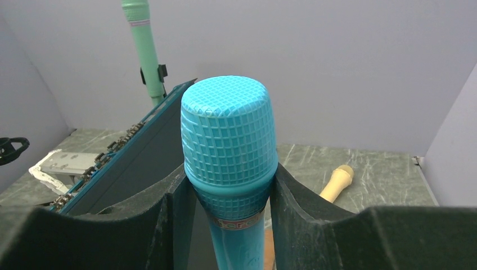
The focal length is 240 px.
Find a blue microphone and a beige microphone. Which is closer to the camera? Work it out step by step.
Blue microphone: pixel (227, 122), depth: about 8.8 cm
Beige microphone: pixel (343, 174), depth: about 59.2 cm
Depths: 8.8 < 59.2
Closer to the camera: blue microphone
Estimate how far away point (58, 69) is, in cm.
76.4
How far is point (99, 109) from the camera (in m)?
0.83
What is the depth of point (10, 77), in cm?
70.7
